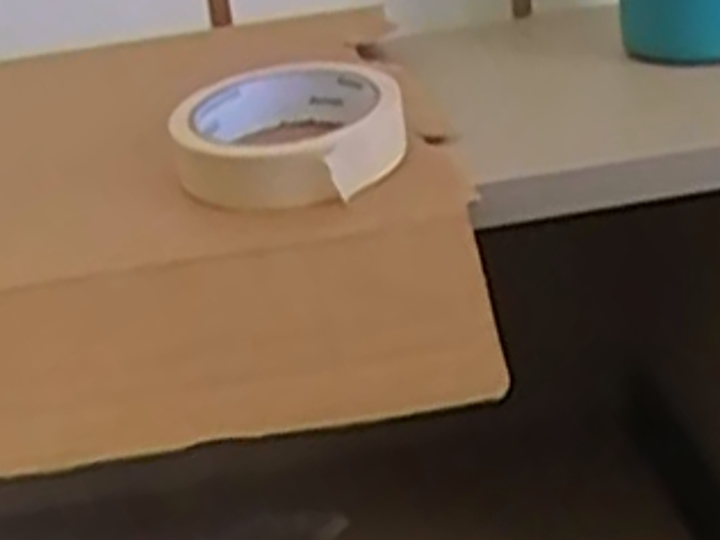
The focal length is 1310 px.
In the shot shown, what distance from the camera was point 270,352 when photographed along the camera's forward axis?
476 millimetres

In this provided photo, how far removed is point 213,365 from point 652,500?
0.474m

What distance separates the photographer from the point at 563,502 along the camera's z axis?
2.806 ft

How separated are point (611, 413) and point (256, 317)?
433mm

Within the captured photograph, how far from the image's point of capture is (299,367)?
1.558 feet

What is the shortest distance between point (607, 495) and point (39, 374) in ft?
1.607

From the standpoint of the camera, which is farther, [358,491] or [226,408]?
[358,491]

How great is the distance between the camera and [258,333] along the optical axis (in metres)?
0.479

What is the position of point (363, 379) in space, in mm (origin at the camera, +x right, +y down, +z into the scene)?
(1, 40, 474)

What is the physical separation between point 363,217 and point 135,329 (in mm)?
104

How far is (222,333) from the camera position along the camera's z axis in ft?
1.568

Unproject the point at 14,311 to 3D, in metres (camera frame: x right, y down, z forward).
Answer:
(-0.126, 0.015, 0.479)

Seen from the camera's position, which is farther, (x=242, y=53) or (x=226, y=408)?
(x=242, y=53)

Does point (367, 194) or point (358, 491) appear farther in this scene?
point (358, 491)

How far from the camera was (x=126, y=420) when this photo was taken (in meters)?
0.458

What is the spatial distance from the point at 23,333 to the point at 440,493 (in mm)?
423

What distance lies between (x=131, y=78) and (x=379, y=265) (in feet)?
0.923

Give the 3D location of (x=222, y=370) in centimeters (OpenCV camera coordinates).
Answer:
(-5.0, 3.6, 47.0)

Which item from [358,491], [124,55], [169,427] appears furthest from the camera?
[358,491]

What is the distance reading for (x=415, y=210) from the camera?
0.530 meters

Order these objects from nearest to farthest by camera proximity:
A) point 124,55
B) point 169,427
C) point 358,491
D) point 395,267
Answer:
point 169,427, point 395,267, point 124,55, point 358,491

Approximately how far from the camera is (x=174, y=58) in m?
0.734

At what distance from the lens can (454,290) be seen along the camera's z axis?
1.643ft
